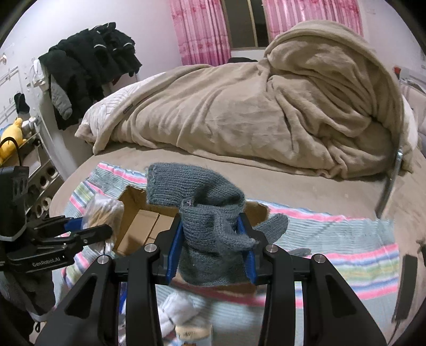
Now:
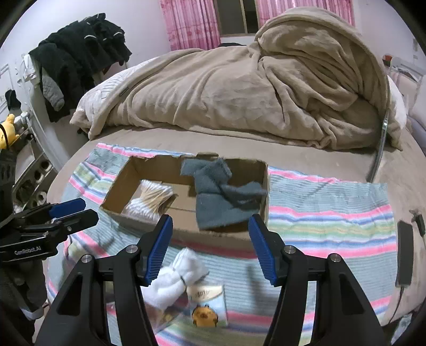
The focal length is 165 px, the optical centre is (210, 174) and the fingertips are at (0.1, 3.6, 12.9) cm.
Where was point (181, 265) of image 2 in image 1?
[170, 309]
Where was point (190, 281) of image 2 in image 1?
[179, 322]
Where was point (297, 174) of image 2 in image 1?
[302, 212]
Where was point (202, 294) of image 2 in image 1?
[189, 334]
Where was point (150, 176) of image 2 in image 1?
[148, 206]
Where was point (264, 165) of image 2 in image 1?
[265, 210]
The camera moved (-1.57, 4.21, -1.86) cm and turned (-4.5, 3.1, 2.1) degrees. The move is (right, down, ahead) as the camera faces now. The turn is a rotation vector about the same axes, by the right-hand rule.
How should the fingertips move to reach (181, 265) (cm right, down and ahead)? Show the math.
In image 1: (170, 309)
Lens distortion: too large to triangulate
Depth: about 16.9 cm
Right of the camera: about -3.4 cm
Down from the camera: about 10.7 cm
Offset = (right, down, depth) - fingertips = (-3.4, 10.7, 16.9) - (0.1, 3.6, 12.9) = (-3.5, 7.1, 4.0) cm
Would closing now pinch that exact spot? no
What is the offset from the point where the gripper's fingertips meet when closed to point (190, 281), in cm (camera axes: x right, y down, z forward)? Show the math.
In image 1: (179, 322)
Lens distortion: too large to triangulate
Depth: about 16.9 cm
Right of the camera: about -2.5 cm
Down from the camera: about 13.1 cm
Offset = (right, down, depth) - fingertips = (-2.5, 13.1, 16.9) - (0.1, 3.6, 12.9) = (-2.6, 9.5, 4.0) cm
Would closing now pinch that exact spot? no
